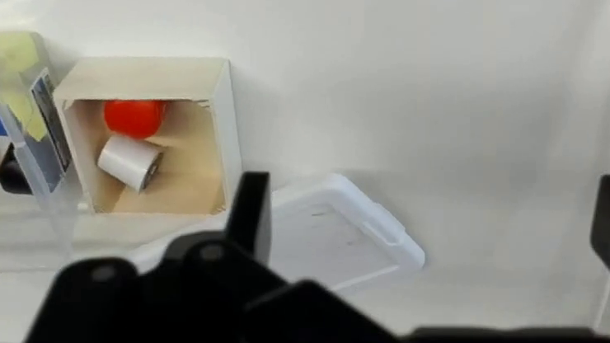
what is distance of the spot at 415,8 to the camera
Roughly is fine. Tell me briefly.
Around 48 cm.
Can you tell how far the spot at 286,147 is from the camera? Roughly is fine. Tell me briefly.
It's 58 cm away.
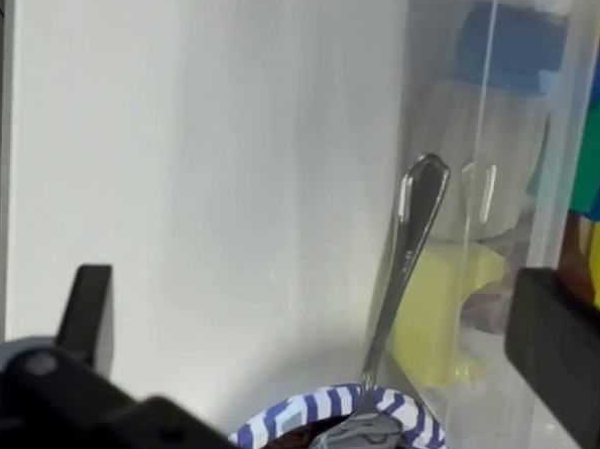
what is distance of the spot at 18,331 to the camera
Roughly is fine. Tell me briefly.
Around 29 cm.
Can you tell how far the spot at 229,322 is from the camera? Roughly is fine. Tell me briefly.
It's 33 cm away.
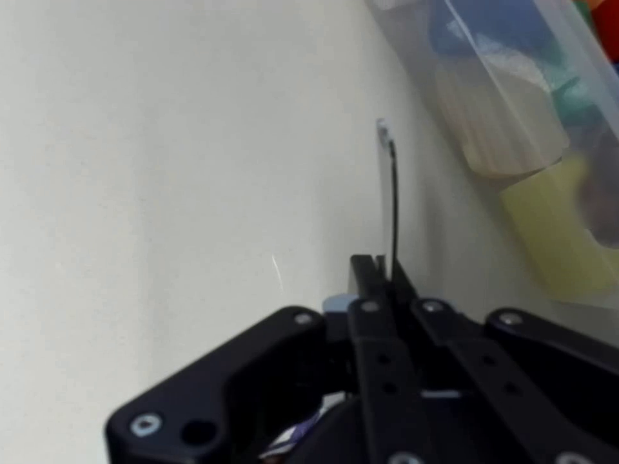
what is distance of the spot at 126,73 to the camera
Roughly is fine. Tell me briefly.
Around 23 cm.
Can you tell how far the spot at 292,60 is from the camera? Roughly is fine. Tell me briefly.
It's 25 cm away.
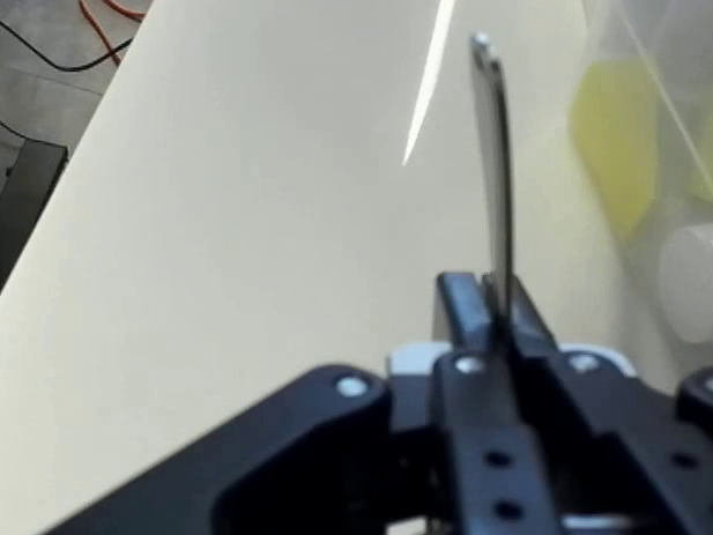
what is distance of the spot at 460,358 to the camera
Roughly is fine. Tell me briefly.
Around 13 cm.
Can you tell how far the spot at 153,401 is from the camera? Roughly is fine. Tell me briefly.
It's 24 cm away.
